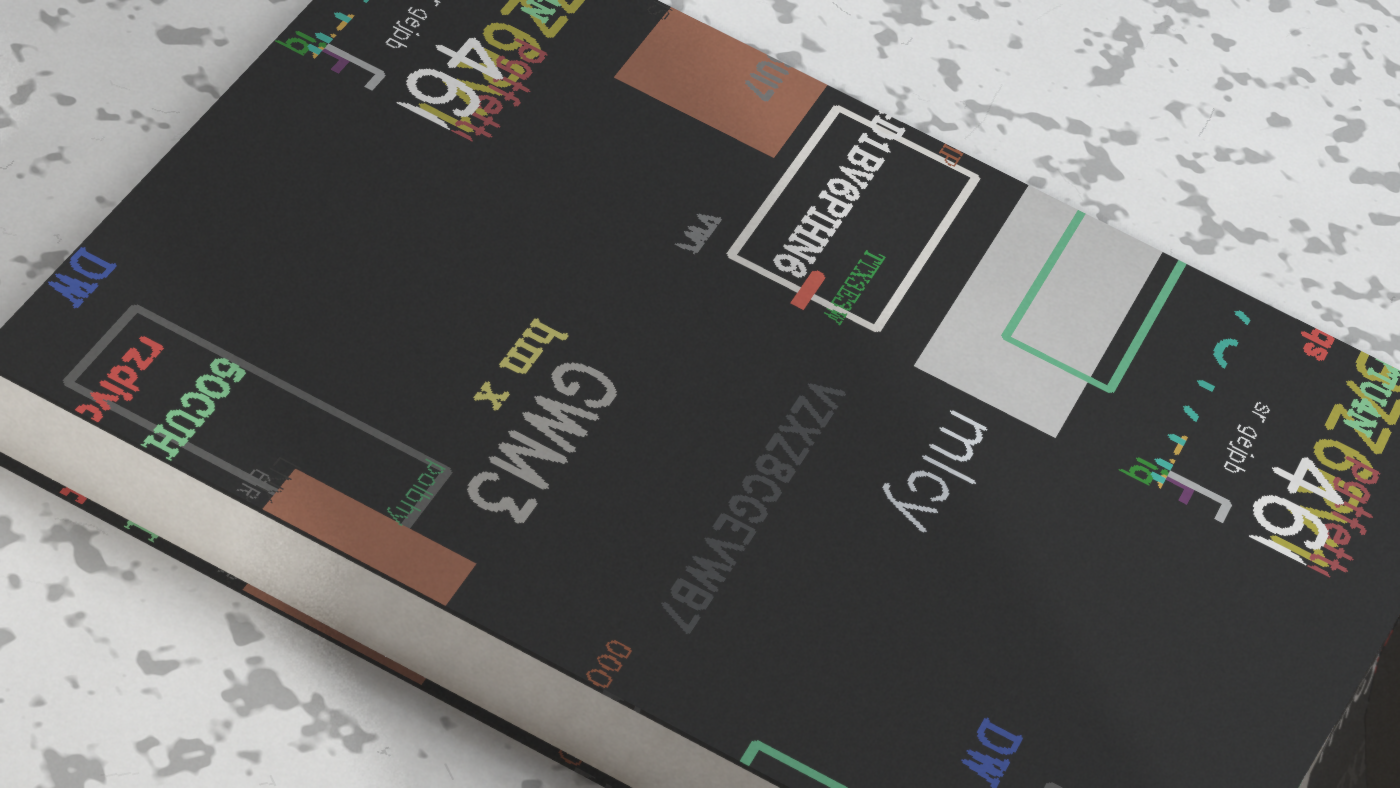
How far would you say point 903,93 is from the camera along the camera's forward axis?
0.636 m

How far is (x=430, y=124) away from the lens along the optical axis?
0.573 meters

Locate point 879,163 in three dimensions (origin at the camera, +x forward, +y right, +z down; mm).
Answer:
(593, 29, -37)

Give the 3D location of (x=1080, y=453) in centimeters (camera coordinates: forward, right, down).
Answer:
(55.8, 5.7, 0.9)

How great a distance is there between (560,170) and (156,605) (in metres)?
0.100

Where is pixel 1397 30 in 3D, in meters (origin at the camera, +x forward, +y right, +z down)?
(0.684, 0.128, -0.067)

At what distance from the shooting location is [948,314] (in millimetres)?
572

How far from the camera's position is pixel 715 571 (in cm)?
52.3

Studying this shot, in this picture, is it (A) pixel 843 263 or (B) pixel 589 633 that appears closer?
(B) pixel 589 633

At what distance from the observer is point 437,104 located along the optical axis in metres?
0.577

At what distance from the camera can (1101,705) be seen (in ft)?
1.719

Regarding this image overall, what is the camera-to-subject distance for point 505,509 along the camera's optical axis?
20.54 inches

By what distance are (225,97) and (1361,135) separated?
0.211 metres

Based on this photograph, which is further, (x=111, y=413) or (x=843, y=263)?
(x=843, y=263)

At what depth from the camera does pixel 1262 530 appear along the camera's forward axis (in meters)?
0.557

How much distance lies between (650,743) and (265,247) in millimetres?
97

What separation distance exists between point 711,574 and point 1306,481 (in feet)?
0.332

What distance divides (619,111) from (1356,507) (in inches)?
5.11

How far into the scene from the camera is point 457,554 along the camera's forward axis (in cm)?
51.4

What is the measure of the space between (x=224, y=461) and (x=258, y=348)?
0.023 m

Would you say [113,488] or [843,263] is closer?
[113,488]
